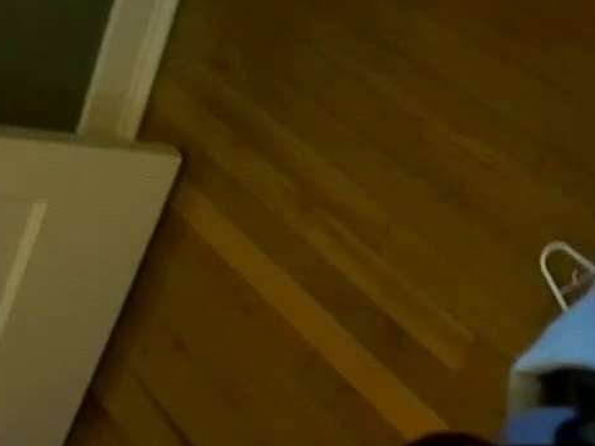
(1) What depth does the camera see the spot at pixel (415,339) at? Answer in a sentence.
Solution: The range from the camera to the spot at pixel (415,339) is 1.32 m.
(2) What is the distance between the camera and the floor near (391,104)? Answer in a sentence.
Solution: The range from the camera to the floor near (391,104) is 1.36 m.
(3) Find the distance between the spot at pixel (44,441) and the spot at pixel (369,289). Answer in a sentence.
Solution: A straight line from the spot at pixel (44,441) to the spot at pixel (369,289) would be 1.06 m long.
